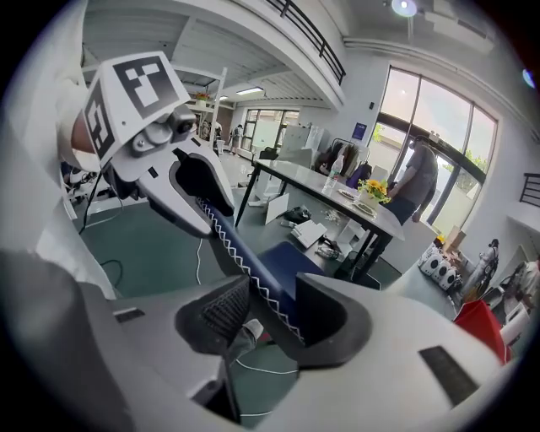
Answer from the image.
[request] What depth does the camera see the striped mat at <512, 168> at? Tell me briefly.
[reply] I don't see any striped mat in this image.
[request] Locate any table with one point.
[reply] <337, 198>
